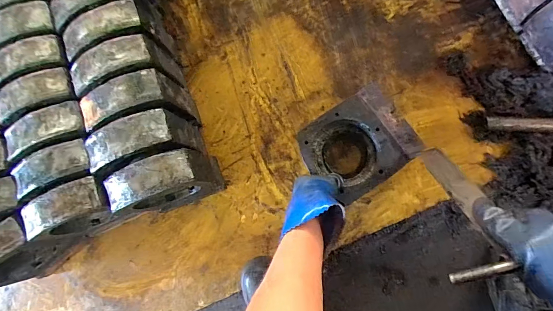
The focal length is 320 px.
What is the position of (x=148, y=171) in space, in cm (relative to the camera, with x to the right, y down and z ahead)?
(-19.6, 2.5, 48.8)

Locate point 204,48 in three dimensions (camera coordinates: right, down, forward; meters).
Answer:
(-0.154, -0.231, 0.684)

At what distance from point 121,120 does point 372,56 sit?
0.48 metres

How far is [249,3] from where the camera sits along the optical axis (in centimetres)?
68.1

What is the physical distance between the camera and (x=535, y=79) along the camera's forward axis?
0.55 metres

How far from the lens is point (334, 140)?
62.4cm

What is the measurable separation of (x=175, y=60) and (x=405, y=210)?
1.805ft

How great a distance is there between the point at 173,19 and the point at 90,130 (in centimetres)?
31.7

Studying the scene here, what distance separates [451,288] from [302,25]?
0.58 m

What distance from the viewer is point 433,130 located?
0.60m

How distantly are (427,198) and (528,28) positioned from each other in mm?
317

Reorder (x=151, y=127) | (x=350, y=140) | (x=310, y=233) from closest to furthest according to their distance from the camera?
(x=310, y=233) < (x=151, y=127) < (x=350, y=140)

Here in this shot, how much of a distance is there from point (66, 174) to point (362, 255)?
529 millimetres

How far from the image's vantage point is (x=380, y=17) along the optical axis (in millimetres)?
635

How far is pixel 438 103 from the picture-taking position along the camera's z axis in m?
0.60

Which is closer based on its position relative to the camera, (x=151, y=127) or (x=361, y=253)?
(x=151, y=127)

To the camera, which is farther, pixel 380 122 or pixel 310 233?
pixel 380 122

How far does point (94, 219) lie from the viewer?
0.60m

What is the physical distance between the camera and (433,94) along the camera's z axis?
60.9cm

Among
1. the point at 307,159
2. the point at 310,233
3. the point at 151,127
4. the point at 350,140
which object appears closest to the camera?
the point at 310,233

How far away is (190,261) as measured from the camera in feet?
2.08

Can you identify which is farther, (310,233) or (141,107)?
(141,107)

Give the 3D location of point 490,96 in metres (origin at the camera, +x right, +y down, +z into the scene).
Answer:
(0.388, -0.107, 0.577)
